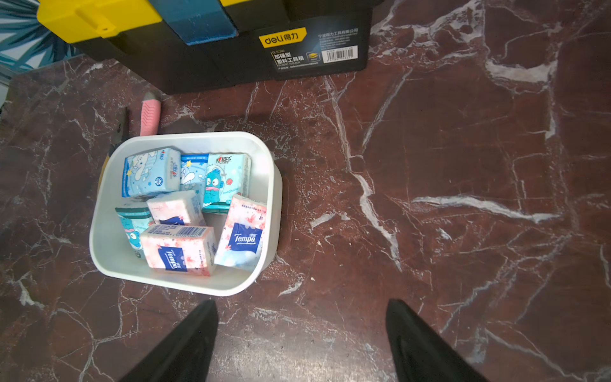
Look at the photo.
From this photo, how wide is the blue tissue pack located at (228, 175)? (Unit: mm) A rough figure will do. 57 mm.
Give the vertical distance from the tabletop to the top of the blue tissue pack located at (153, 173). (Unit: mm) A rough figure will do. 60 mm.
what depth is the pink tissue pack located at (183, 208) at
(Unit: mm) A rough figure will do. 257 mm.
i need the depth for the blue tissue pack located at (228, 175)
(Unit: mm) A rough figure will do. 277 mm.
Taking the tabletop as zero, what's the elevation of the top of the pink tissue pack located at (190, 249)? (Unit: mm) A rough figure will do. 70 mm.
